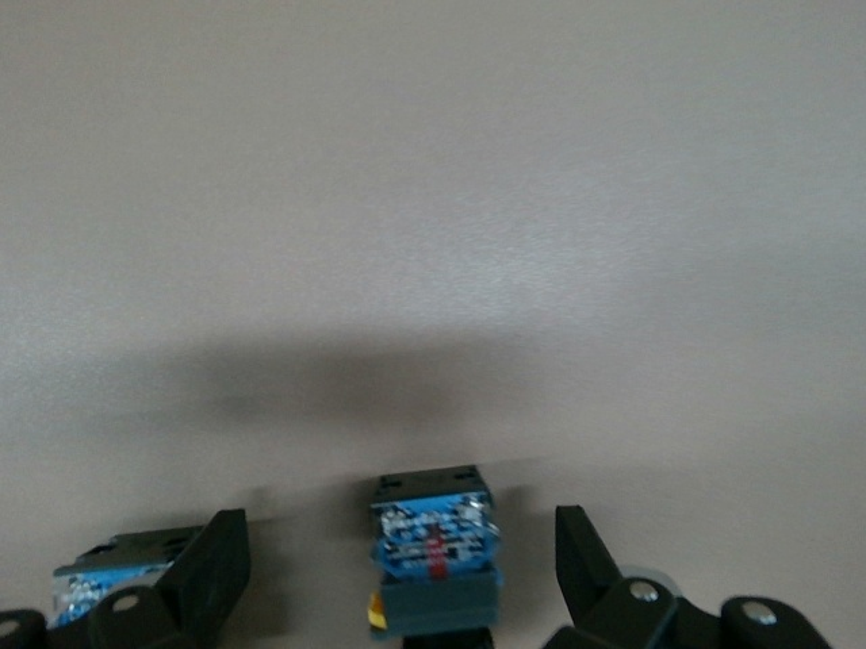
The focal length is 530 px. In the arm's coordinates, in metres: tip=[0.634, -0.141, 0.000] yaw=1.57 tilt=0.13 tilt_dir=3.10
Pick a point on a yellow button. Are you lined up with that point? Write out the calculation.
Yellow button: at (378, 613)
Spot straight below the gripper: (401, 517)
Gap right in the image ~ -0.006 m
Gap up in the image ~ -0.022 m
Image right, in the arm's axes = (cos(yaw), sin(yaw)) = (cos(1.57), sin(1.57)) = (0.001, 1.000)
Image up, in the arm's axes = (-sin(yaw), cos(yaw)) = (-1.000, 0.001)
Move = gap right * image right + gap up * image up = -0.006 * (0.001, 1.000) + (-0.022) * (-1.000, 0.001) = (0.022, -0.006) m
Target = tip + move = (0.634, -0.141) + (0.022, -0.006) = (0.656, -0.147) m
Distance to move = sqrt(0.022**2 + (-0.006)**2) = 0.023 m
Lined up (within 0.02 m)? 0.023 >= 0.02, so no
